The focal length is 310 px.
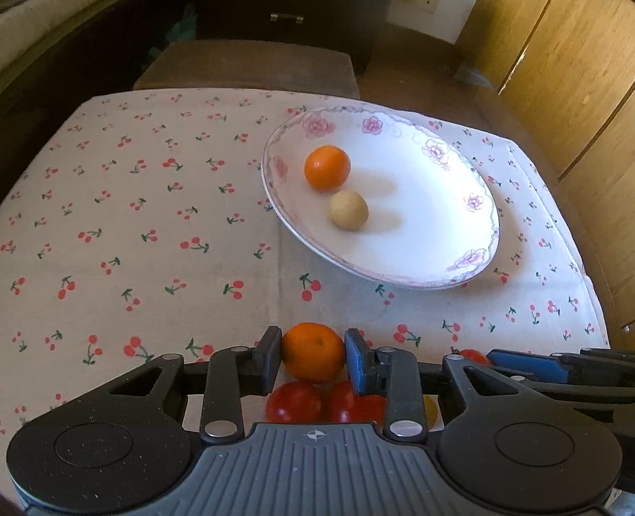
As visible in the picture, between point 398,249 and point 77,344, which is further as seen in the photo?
point 398,249

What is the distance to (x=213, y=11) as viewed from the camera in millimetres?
639

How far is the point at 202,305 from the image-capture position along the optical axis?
6.77 inches

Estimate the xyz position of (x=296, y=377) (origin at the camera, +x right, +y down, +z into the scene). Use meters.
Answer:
(-0.010, 0.055, 0.139)

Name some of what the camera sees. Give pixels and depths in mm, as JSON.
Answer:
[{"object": "brown stool", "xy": [249, 66], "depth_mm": 335}, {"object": "white flowered plate", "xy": [434, 232], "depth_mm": 231}, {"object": "small tan round fruit", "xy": [349, 209], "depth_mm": 200}]

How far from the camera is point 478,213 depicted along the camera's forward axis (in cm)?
22.9

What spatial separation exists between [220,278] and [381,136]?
193mm

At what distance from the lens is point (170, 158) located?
0.233m

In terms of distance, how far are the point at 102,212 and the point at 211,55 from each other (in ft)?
0.929

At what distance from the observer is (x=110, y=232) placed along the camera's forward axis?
0.182m

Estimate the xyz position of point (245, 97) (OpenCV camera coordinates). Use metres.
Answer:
(-0.075, -0.168, 0.293)

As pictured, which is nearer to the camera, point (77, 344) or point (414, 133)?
point (77, 344)

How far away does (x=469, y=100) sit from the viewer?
0.986 meters

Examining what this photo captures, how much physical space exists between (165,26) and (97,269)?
66.9 cm

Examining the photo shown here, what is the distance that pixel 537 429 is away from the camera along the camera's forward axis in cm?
5.0

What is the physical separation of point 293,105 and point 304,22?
2.144 feet

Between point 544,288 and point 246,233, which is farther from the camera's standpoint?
point 544,288

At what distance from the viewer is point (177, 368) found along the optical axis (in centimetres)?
8.5
